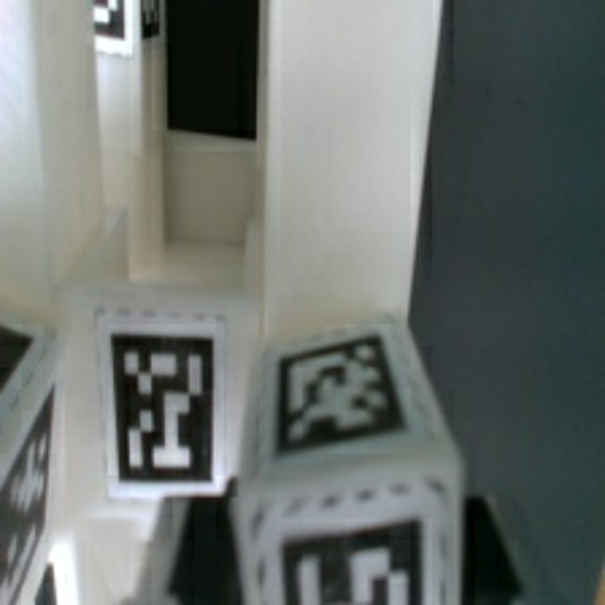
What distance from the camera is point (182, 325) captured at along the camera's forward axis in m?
0.09

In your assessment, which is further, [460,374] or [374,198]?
[460,374]

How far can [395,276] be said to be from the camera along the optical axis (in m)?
0.09

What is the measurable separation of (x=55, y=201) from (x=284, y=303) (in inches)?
1.94

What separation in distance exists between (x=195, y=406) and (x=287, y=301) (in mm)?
26

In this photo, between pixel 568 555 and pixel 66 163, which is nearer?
pixel 66 163

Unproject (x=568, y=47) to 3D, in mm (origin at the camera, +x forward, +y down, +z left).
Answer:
(185, -61, -113)

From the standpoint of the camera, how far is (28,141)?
0.08 metres

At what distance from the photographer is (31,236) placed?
8.6 centimetres

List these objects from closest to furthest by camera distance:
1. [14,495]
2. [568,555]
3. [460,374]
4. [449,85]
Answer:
[14,495]
[449,85]
[460,374]
[568,555]

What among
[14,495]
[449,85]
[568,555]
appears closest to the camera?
[14,495]

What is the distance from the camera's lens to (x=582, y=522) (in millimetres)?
239

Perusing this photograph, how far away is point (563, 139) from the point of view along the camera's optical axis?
7.59 inches

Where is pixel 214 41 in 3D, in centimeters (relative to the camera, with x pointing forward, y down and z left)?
(16.9, -5.7, 3.6)

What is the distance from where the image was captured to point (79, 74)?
9.9 centimetres

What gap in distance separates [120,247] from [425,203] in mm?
129

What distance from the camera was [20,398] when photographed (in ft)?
0.25

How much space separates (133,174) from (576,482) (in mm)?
238

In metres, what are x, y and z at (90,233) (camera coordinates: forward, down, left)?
(0.108, -0.009, 0.055)

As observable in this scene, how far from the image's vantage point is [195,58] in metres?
0.17

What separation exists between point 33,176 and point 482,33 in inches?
6.56

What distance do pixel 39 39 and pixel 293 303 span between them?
0.185 ft
